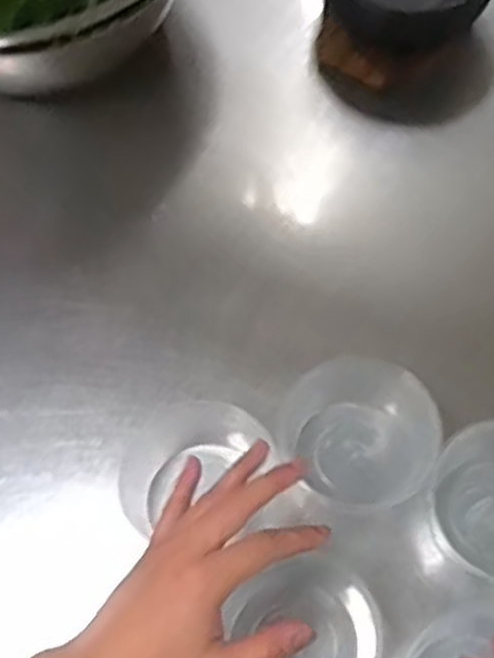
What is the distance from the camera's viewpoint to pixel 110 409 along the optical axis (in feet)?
2.147

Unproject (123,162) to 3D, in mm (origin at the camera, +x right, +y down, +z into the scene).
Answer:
(-113, -154, 769)

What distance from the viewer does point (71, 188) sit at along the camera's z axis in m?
0.767

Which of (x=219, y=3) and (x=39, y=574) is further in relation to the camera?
(x=219, y=3)

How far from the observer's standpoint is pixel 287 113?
77.5cm

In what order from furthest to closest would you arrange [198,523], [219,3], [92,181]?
[219,3]
[92,181]
[198,523]

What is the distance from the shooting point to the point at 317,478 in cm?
62.3

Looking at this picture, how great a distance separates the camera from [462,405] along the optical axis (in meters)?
0.640

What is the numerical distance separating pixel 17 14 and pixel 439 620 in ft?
1.984

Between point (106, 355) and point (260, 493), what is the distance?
269 mm

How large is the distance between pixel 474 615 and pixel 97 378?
35.0cm

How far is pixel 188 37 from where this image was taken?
825mm

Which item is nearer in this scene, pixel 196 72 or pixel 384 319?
pixel 384 319

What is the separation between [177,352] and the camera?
2.231 ft

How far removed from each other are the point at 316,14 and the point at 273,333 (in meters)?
0.362

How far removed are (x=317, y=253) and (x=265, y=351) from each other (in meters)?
0.102

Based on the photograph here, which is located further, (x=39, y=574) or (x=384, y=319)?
(x=384, y=319)

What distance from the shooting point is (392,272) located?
2.307 ft

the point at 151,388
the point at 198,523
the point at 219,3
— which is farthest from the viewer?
the point at 219,3

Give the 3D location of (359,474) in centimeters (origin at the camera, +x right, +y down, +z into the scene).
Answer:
(8.8, 11.4, 61.5)

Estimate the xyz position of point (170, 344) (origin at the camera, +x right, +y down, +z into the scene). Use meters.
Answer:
(-0.064, 0.014, 0.683)

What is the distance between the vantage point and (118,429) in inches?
25.45

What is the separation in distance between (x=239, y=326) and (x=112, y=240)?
0.149m
